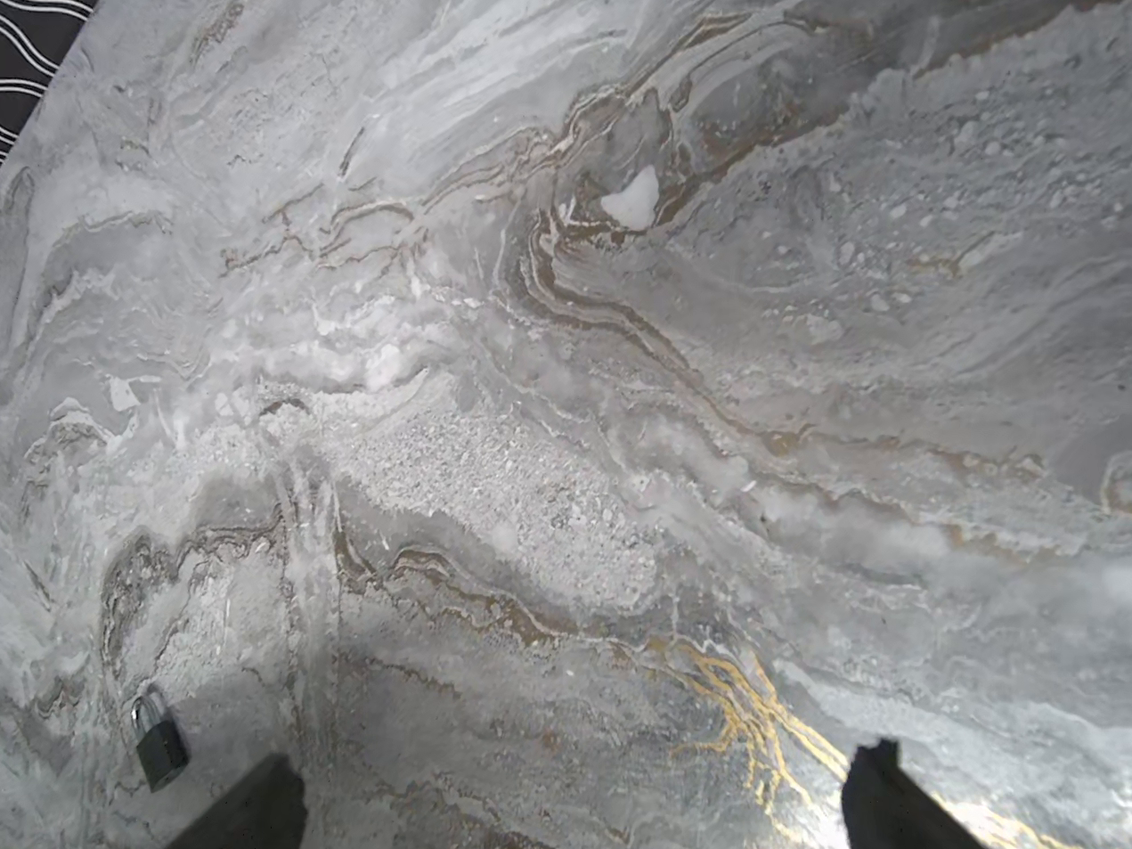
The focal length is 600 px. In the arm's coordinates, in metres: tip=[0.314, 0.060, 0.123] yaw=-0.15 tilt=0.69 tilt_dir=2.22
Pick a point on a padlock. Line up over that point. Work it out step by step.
Padlock: pixel (161, 748)
Going straight down, the gripper lands at: (746, 613)
Error right in the image ~ -0.338 m
Error up in the image ~ -0.116 m
Image right, in the arm's axes = (cos(yaw), sin(yaw)) = (cos(-0.15), sin(-0.15)) = (0.989, -0.149)
Image up, in the arm's axes = (-sin(yaw), cos(yaw)) = (0.149, 0.989)
Move = error right * image right + error up * image up = -0.338 * (0.989, -0.149) + (-0.116) * (0.149, 0.989) = (-0.352, -0.064) m
Goal = tip + move = (0.314, 0.060) + (-0.352, -0.064) = (-0.038, -0.004) m
Distance to move = sqrt((-0.352)**2 + (-0.064)**2) = 0.358 m
Lined up to begin with (within 0.02 m)? 0.358 >= 0.02, so no
